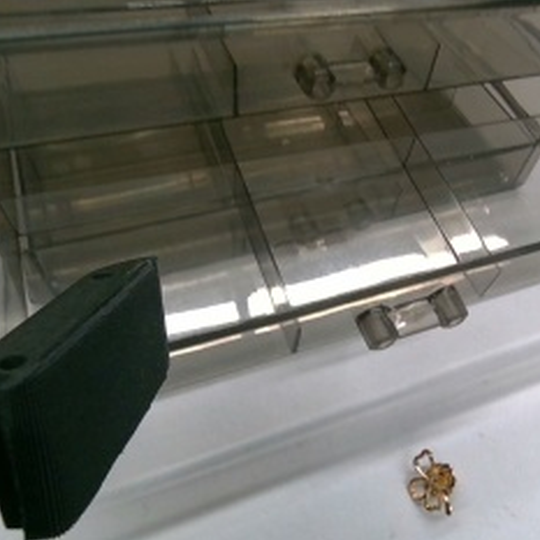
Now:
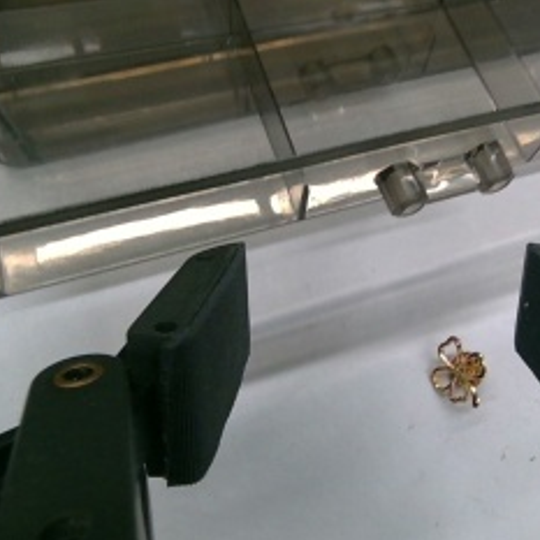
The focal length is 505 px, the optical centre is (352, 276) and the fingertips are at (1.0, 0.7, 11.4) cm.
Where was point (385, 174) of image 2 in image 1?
[363, 316]
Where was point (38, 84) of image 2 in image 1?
[73, 239]
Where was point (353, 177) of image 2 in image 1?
[337, 320]
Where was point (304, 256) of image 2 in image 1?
[294, 379]
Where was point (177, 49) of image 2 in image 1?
[189, 210]
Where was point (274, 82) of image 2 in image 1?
[267, 228]
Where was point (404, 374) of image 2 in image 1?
[384, 486]
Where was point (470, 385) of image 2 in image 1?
[443, 494]
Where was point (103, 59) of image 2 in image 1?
[126, 215]
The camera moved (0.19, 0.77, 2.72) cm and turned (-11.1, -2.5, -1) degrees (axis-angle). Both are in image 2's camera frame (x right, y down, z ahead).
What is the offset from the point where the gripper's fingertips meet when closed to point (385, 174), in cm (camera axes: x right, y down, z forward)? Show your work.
Same point in image 1: (363, 316)
Lens distortion: small
Without the rotation = (363, 316) rotated by (11.1, 2.5, 1) degrees = (385, 218)
Shift in y = 218 - 174 = 44 px
Pixels from centre = 218 - 276 = -58 px
Depth = (focal length * move down - pixels from centre * move ahead) / shift = (505 * 0.77 - (-58) * 2.72) / 44 = (388.85 - (-157.76)) / 44 = 546.61 / 44 = 12.4 cm
Right of the camera = (x - centre x) * depth / focal length = (385 - 352) * 12.4 / 505 = 0.8 cm
Down from the camera = (y - centre y) * depth / focal length = (174 - 276) * 12.4 / 505 = -2.5 cm
From the fingertips = (right, down, depth) - fingertips = (0.8, -2.5, 12.4) - (1.0, 0.7, 11.4) = (-0.2, -3.2, 1.0) cm
Would the fingertips close on that exact spot? no
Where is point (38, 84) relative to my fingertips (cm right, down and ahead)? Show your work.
Same point in image 1: (73, 239)
Lens distortion: small
Without the rotation = (73, 239) rotated by (11.1, 2.5, 1) degrees = (94, 135)
Shift in x = 94 - 38 = 56 px
Pixels from centre = 94 - 352 = -258 px
Depth = (focal length * move right - pixels from centre * move ahead) / shift = (505 * 0.19 - (-258) * 2.72) / 56 = (95.95 - (-701.76)) / 56 = 797.71 / 56 = 14.2 cm
Right of the camera = (x - centre x) * depth / focal length = (38 - 352) * 14.2 / 505 = -8.8 cm
Down from the camera = (y - centre y) * depth / focal length = (84 - 276) * 14.2 / 505 = -5.4 cm
From the fingertips = (right, down, depth) - fingertips = (-8.8, -5.4, 14.2) - (1.0, 0.7, 11.4) = (-9.8, -6.1, 2.8) cm
Would the fingertips close on that exact spot? no
